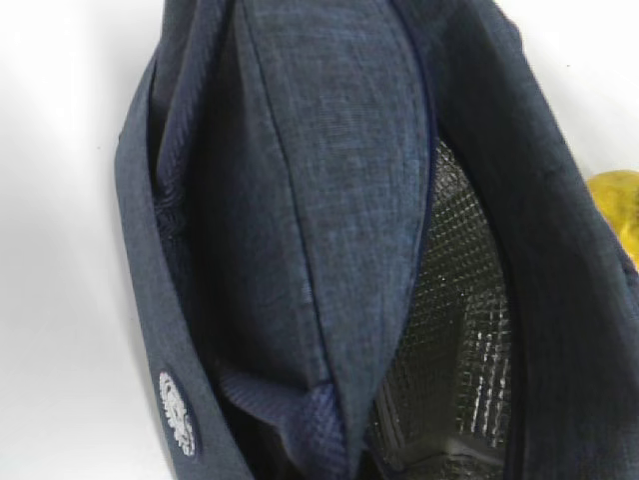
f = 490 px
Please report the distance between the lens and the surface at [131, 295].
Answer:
The estimated depth of the surface at [131, 295] from the camera is 28.6 cm.
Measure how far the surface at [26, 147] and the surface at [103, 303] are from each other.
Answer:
The Euclidean distance from the surface at [26, 147] to the surface at [103, 303] measures 10.4 cm.
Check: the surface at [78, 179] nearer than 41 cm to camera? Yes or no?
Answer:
Yes.
